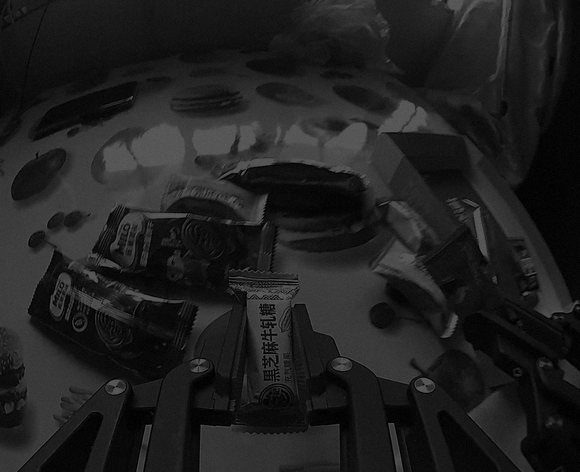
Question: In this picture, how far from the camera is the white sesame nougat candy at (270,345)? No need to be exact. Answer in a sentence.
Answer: Looking through the camera, the white sesame nougat candy at (270,345) is about 10 cm away.

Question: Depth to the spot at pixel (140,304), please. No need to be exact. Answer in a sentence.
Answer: The range from the camera to the spot at pixel (140,304) is 14 cm.

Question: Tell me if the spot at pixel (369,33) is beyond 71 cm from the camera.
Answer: no

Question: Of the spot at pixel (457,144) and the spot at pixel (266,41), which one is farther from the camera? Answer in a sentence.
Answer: Out of the spot at pixel (266,41) and the spot at pixel (457,144), the one further from the camera is the spot at pixel (266,41).

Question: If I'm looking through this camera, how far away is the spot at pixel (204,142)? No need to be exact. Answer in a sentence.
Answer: Along the camera's viewing axis, the spot at pixel (204,142) is 25 cm out.

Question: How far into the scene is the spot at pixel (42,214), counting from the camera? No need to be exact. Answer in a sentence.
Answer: The spot at pixel (42,214) is at a depth of 17 cm.

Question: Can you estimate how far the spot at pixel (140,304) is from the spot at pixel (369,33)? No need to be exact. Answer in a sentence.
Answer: The spot at pixel (369,33) and the spot at pixel (140,304) are 50 cm apart.

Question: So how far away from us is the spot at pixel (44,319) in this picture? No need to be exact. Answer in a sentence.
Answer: The spot at pixel (44,319) appears at a camera distance of 12 cm.

